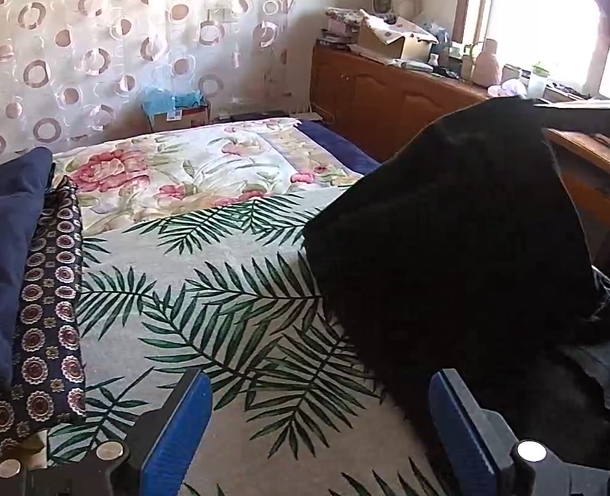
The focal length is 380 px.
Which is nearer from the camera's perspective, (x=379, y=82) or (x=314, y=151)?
(x=314, y=151)

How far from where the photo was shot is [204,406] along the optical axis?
0.103 metres

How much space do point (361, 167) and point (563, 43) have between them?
1169 mm

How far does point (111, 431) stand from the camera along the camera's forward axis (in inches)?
7.28

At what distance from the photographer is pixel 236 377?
0.745 feet

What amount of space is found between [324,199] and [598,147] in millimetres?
1209

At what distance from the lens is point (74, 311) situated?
0.675 feet

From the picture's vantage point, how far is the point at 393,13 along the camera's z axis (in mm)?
1792

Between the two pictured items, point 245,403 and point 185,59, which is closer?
point 245,403

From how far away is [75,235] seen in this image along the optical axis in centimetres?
26.2

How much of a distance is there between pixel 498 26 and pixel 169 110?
1658mm

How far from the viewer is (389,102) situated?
66.30 inches

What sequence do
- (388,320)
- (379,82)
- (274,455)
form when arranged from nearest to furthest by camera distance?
(274,455), (388,320), (379,82)

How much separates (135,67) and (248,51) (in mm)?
605

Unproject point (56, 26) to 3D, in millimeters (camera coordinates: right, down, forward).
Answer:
(-1182, -1086, 1284)

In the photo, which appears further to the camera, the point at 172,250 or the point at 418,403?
the point at 172,250

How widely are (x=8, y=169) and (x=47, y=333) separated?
187mm

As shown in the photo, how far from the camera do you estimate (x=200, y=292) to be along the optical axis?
0.283 meters

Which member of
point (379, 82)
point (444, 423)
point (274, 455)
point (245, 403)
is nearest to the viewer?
point (444, 423)

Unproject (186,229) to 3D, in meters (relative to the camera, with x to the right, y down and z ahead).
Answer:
(-0.111, -0.018, 0.346)

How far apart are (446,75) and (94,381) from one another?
1.768 meters

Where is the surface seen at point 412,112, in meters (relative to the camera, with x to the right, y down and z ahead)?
(0.473, -0.614, 1.581)

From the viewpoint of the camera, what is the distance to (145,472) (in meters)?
0.065
